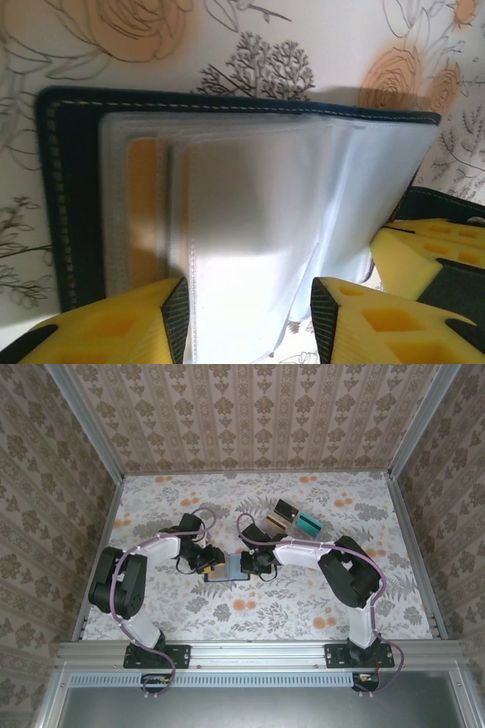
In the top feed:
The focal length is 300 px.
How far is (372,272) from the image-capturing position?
0.600ft

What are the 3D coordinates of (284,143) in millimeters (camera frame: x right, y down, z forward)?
(13, -13, 98)

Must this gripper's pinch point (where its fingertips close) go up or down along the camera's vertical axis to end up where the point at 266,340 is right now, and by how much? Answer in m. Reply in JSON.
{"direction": "down", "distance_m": 0.038}

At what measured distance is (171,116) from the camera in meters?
0.081

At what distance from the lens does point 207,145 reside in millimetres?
83

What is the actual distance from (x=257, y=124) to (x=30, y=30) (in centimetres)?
6.0

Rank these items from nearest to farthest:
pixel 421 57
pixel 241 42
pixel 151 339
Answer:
pixel 151 339 < pixel 241 42 < pixel 421 57

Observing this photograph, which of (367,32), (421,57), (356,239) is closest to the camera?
(367,32)

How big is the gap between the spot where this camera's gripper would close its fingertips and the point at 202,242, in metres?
0.021

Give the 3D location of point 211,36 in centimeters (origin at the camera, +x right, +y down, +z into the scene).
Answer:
(-0.9, -4.0, 8.0)

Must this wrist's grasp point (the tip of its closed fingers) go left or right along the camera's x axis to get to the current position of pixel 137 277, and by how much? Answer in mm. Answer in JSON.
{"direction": "left", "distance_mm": 35}

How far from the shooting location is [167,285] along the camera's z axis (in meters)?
0.083

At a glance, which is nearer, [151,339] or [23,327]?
[151,339]

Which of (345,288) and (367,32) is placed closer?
(345,288)

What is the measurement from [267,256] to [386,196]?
7.8cm

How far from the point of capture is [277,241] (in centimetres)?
11.2

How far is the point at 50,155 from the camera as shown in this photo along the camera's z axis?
7.1 cm

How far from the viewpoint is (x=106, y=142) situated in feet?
0.244

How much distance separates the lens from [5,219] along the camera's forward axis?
0.072 m

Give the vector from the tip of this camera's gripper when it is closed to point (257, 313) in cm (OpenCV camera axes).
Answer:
(0.3, 2.0, 2.9)

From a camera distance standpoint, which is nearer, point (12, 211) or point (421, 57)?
point (12, 211)

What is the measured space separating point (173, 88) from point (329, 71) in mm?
57

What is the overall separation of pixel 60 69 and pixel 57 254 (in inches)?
1.94

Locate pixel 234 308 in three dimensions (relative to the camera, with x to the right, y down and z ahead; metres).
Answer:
(-0.004, 0.049, 0.114)

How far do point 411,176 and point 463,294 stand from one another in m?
0.062

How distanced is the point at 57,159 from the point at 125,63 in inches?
1.13

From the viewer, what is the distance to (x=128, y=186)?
0.080 m
